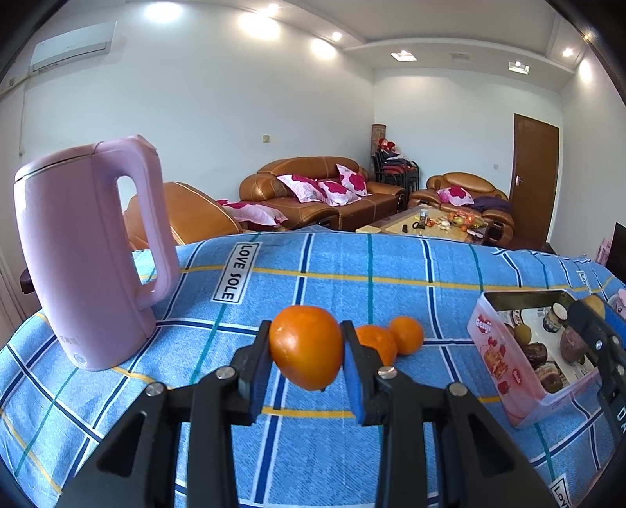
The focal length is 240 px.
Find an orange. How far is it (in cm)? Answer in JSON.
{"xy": [305, 335], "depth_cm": 9.5}
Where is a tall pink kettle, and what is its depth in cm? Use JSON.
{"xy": [118, 313], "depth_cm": 18.0}
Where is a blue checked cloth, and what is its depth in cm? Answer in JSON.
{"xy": [305, 454], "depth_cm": 12.5}
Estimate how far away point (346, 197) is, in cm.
236.9
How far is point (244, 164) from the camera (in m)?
2.272
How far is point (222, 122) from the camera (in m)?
1.914
